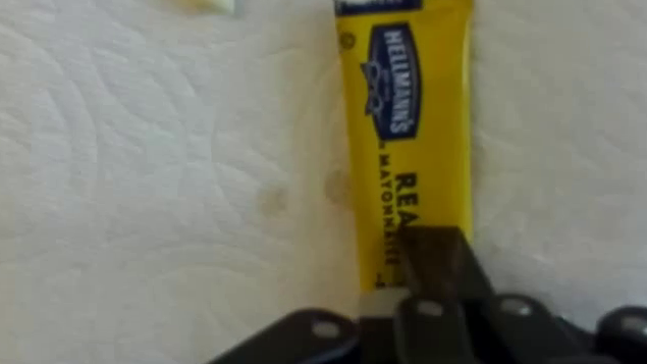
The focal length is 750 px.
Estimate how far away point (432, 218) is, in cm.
16.9
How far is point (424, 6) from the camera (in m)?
0.153
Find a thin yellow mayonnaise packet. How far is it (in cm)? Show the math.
Location: (405, 30)
Endpoints: (350, 141), (469, 130)
Span in the image = √((469 − 350)² + (141 − 130)²) = 120 px
True span ≈ 2.6 cm
Distance = focal length × true span / span in the image = 750 × 2.6 / 120 = 16.2 cm
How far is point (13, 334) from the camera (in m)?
0.189
